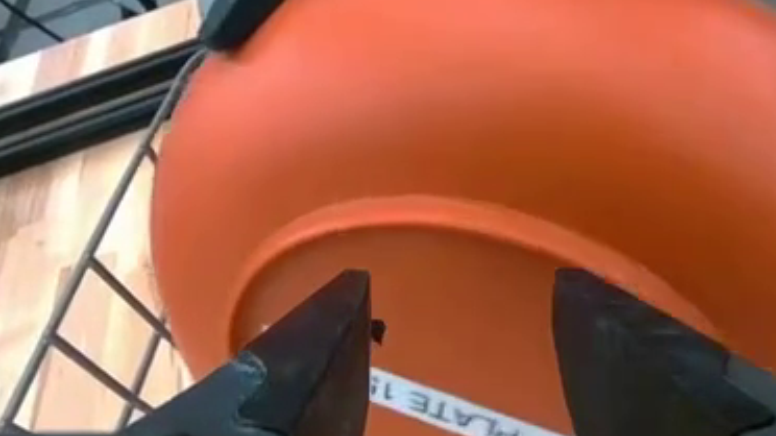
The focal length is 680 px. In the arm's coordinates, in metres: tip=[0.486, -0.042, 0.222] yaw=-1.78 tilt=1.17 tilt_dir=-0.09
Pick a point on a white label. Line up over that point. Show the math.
White label: pixel (485, 418)
Where the gripper would land: (506, 392)
Gap right in the picture ≈ -0.006 m
Gap up in the picture ≈ 0.002 m
Picture right, in the arm's axes = (cos(yaw), sin(yaw)) = (cos(-1.78), sin(-1.78)) = (-0.208, -0.978)
Picture up, in the arm's axes = (-sin(yaw), cos(yaw)) = (0.978, -0.208)
Move = gap right × picture right + gap up × picture up = -0.006 × (-0.208, -0.978) + 0.002 × (0.978, -0.208) = (0.003, 0.005) m
New position = tip + move = (0.486, -0.042) + (0.003, 0.005) = (0.489, -0.037) m
Distance to move = √(0.003² + 0.005²) = 0.006 m
Lined up before moving (within 0.02 m)? 0.006 < 0.02, so yes
